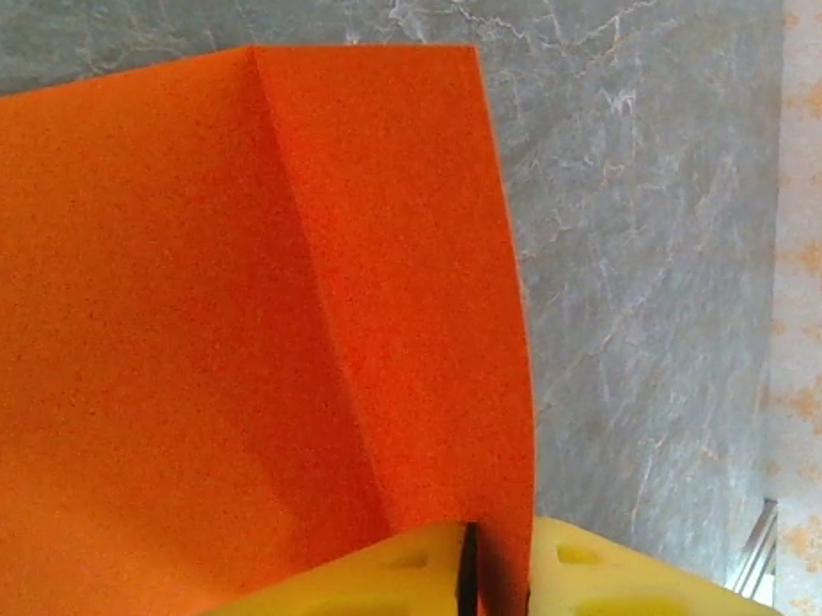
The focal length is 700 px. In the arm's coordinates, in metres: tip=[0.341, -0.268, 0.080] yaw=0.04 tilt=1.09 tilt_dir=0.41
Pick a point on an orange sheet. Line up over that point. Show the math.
Orange sheet: at (201, 403)
Spot straight below the gripper: (211, 478)
Offset right in the image ~ 0.000 m
Offset up in the image ~ 0.014 m
Image right, in the arm's axes = (cos(yaw), sin(yaw)) = (cos(0.04), sin(0.04)) = (0.999, 0.040)
Image up, in the arm's axes = (-sin(yaw), cos(yaw)) = (-0.040, 0.999)
Move = offset right * image right + offset up * image up = 0.000 * (0.999, 0.040) + 0.014 * (-0.040, 0.999) = (-0.001, 0.014) m
Target = tip + move = (0.341, -0.268) + (-0.001, 0.014) = (0.340, -0.254) m
Length of the move = sqrt((-0.001)**2 + 0.014**2) = 0.014 m
Already lined up (within 0.02 m)? 0.014 < 0.02, so yes
